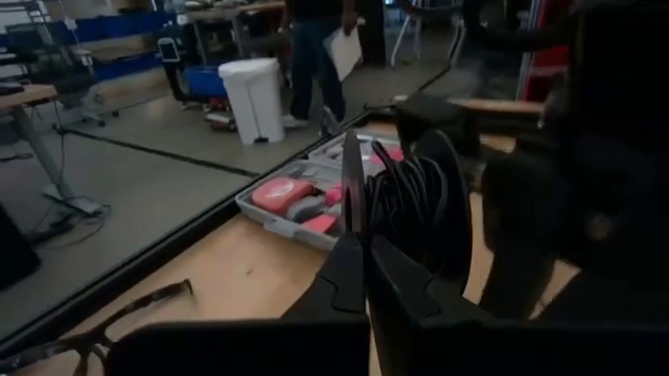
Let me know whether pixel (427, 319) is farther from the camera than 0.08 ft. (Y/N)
Y
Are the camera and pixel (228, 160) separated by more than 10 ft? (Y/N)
N
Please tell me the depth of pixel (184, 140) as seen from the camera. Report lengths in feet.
9.8 ft
